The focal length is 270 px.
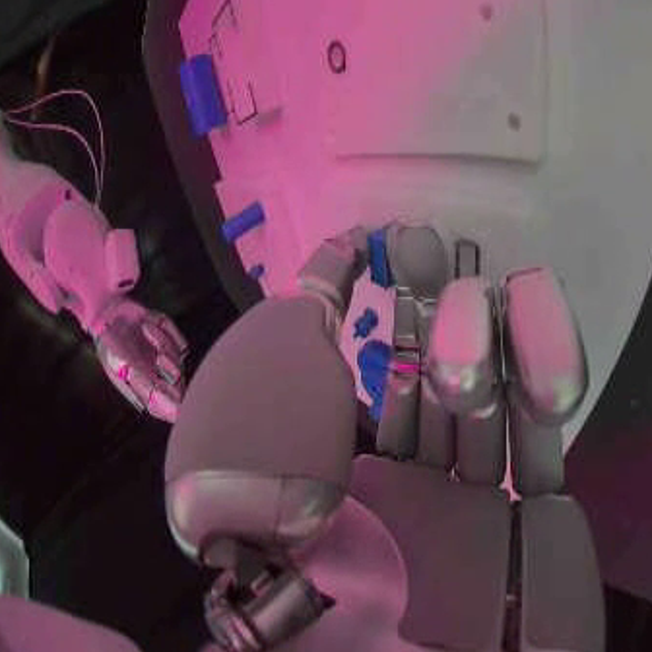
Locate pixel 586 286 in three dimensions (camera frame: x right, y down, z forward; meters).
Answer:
(0.101, -0.011, 0.069)

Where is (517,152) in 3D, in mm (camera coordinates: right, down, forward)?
(64, -48, 66)

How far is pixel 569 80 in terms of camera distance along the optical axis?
0.144 feet

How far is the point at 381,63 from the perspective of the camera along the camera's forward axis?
0.283 feet

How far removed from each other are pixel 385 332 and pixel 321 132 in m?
0.12

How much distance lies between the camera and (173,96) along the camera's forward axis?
324 millimetres

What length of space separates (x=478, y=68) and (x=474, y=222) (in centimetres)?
5.1

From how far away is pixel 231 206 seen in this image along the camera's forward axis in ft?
0.91

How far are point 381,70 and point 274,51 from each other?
0.09 m

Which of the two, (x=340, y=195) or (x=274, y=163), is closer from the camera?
(x=340, y=195)

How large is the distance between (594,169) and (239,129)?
25.5 centimetres

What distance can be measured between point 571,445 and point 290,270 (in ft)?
0.84

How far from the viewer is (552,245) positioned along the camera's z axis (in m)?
0.07

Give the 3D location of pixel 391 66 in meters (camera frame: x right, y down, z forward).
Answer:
(0.023, -0.084, 0.084)

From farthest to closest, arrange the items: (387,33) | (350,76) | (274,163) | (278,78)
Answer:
(274,163), (278,78), (350,76), (387,33)

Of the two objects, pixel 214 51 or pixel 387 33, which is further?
pixel 214 51

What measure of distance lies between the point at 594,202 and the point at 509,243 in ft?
0.12

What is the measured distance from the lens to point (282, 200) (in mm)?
204

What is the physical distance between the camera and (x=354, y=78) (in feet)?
0.33

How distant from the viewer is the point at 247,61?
0.13 m

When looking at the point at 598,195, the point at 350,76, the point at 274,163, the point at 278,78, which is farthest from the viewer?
the point at 274,163

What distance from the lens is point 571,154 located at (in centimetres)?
5.5

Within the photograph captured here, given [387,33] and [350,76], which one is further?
[350,76]
